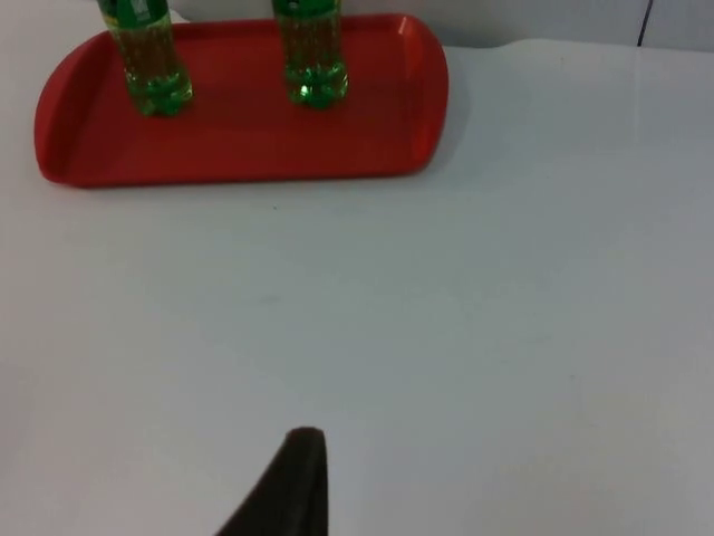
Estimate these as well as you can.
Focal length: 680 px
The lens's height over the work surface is 39.3cm.
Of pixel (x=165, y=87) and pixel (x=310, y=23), pixel (x=165, y=87) is lower.
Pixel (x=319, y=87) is 2.4cm above the work surface.
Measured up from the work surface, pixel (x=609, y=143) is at 0.0cm.
